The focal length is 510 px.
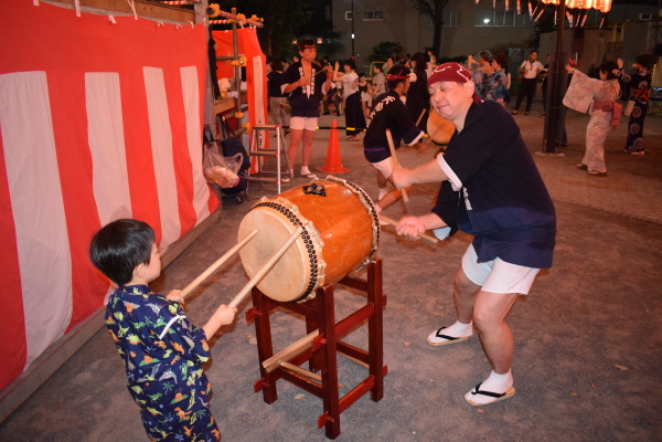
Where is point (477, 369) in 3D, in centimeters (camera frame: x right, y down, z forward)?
(88, 89, 305)

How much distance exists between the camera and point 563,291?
3973 millimetres

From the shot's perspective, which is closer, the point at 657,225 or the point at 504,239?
the point at 504,239

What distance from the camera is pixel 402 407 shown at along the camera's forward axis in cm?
273

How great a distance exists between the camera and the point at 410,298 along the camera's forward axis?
3934mm

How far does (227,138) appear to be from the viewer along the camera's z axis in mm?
6559

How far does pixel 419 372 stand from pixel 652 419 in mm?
1190

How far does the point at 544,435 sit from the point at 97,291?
111 inches

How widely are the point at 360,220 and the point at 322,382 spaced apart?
0.82 meters

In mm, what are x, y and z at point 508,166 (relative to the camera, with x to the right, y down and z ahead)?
(847, -261, 2439)

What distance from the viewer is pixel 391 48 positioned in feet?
108

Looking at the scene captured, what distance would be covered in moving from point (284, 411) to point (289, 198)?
3.83ft

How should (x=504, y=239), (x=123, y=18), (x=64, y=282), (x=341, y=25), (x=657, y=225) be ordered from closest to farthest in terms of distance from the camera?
(x=504, y=239), (x=64, y=282), (x=123, y=18), (x=657, y=225), (x=341, y=25)

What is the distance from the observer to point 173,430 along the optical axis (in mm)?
1944

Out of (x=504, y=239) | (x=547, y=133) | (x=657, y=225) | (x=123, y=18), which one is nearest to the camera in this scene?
(x=504, y=239)

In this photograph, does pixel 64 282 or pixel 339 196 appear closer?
pixel 339 196

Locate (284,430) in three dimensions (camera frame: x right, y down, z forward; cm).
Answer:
(-24, 106, 258)

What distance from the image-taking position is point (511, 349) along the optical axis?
2684mm

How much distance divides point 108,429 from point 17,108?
1.71m

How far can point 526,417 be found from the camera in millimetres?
2627

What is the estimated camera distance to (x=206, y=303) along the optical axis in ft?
12.8

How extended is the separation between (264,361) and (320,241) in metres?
0.86

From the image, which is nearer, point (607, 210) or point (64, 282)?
point (64, 282)
